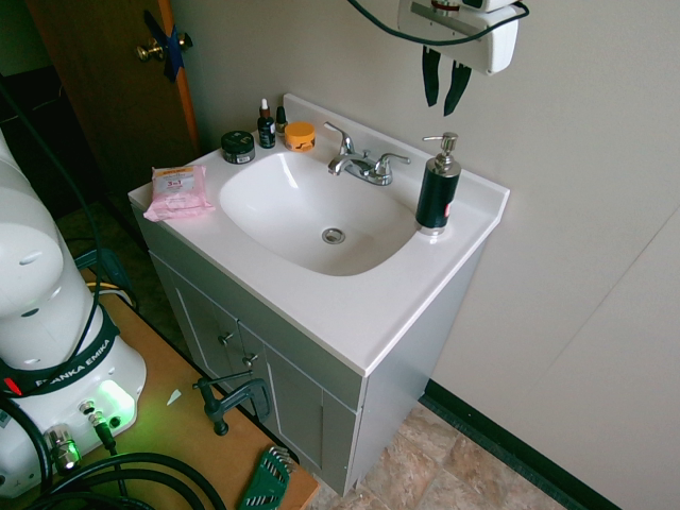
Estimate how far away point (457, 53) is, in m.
0.578
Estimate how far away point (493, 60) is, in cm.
53.1
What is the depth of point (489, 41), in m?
0.524
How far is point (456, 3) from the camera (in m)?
0.536
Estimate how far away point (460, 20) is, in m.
0.551
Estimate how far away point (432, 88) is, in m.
0.672
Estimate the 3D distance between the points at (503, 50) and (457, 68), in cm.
8.3
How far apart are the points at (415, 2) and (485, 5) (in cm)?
14.4
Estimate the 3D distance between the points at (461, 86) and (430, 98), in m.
0.069
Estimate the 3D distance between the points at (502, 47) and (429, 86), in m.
0.156
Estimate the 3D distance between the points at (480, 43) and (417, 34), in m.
0.124
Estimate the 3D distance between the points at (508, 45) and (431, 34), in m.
0.122
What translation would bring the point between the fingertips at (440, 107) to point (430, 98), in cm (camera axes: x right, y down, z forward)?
-1.5, -1.6, 0.2
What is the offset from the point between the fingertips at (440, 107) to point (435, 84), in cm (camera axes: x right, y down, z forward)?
-1.2, -3.3, -1.3
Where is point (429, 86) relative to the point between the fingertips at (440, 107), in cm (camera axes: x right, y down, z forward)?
-2.1, -2.8, -1.7
